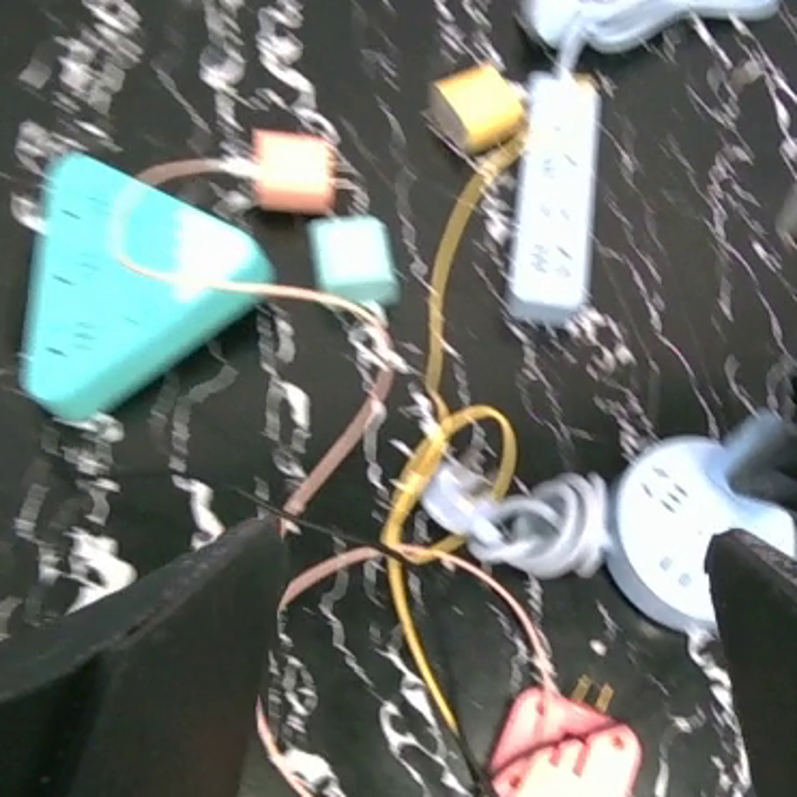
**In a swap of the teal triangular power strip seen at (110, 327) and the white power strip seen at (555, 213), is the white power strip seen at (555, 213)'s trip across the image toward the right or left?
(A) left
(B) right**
(A) left

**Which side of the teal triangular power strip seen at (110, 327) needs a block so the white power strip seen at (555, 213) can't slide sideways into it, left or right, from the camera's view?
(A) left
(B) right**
(B) right

